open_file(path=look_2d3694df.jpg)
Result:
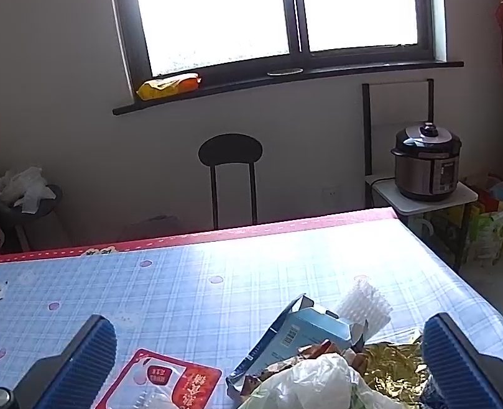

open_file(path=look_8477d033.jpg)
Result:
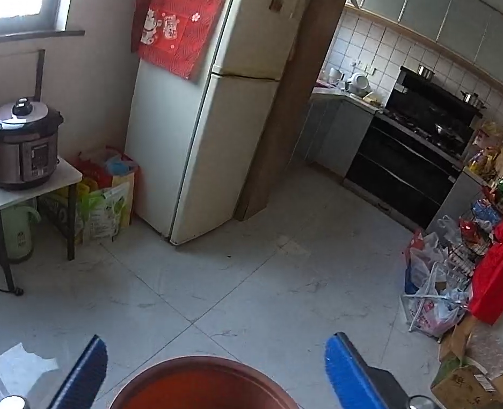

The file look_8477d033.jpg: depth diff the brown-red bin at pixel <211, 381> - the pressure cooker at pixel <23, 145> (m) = -0.45
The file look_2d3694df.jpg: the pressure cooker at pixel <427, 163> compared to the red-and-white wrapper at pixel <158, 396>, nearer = red-and-white wrapper
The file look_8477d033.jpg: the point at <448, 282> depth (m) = 1.69
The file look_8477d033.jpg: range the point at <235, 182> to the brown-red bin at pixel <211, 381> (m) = 1.36
